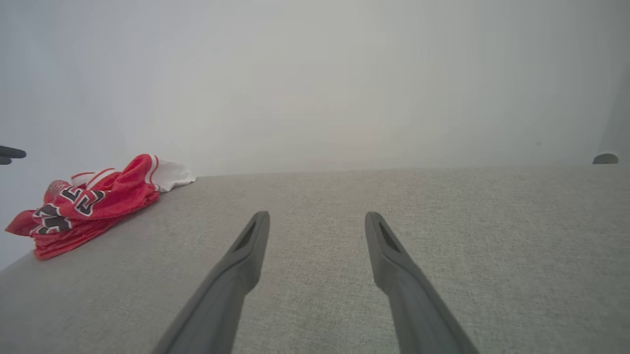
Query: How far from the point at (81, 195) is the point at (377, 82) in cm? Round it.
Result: 48 cm
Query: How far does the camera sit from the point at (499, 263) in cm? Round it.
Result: 16 cm
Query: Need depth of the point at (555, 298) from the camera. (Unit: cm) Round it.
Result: 14 cm
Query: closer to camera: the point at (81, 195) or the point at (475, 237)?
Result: The point at (475, 237)
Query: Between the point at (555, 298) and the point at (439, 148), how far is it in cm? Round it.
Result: 36 cm
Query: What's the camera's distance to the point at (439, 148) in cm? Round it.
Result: 46 cm
